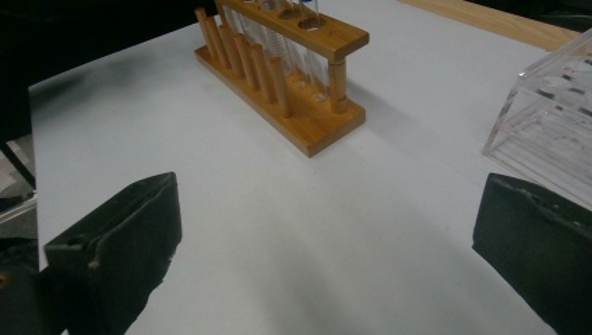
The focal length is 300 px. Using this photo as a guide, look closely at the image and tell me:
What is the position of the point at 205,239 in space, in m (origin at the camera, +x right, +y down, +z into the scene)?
(-0.066, 0.053, 0.223)

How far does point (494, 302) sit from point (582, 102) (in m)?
0.123

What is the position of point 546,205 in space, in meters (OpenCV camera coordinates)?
(0.056, 0.009, 0.067)

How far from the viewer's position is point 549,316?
2.64 inches

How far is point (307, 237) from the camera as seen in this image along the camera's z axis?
0.699ft

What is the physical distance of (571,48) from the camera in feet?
0.649

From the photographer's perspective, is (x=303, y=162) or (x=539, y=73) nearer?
(x=539, y=73)

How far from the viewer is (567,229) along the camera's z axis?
0.062m

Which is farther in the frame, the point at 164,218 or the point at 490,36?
the point at 490,36

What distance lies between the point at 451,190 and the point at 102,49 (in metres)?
0.547

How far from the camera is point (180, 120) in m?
0.322

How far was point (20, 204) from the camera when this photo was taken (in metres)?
1.167

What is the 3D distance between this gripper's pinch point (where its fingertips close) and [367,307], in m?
0.106

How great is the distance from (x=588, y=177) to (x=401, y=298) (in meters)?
0.159

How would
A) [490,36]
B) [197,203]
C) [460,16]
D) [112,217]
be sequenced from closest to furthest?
[112,217], [197,203], [490,36], [460,16]

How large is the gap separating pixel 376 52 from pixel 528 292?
335 millimetres

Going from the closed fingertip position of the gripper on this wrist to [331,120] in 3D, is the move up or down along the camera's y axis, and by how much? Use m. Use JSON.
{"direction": "up", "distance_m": 0.047}

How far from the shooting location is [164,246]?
3.06 inches

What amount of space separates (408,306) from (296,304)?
6.5 centimetres

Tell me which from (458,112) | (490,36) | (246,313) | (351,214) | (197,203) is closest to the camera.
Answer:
(246,313)

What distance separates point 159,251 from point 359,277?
145mm

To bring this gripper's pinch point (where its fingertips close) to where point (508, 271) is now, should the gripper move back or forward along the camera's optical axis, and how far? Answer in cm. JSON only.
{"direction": "back", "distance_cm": 3.6}

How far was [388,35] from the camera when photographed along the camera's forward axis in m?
0.381

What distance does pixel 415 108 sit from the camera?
28.7 cm

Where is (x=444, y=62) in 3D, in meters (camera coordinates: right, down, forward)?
(0.163, -0.114, 0.329)

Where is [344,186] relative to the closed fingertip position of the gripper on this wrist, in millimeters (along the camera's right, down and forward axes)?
(29, 9, 126)

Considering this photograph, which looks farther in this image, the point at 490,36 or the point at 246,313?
the point at 490,36
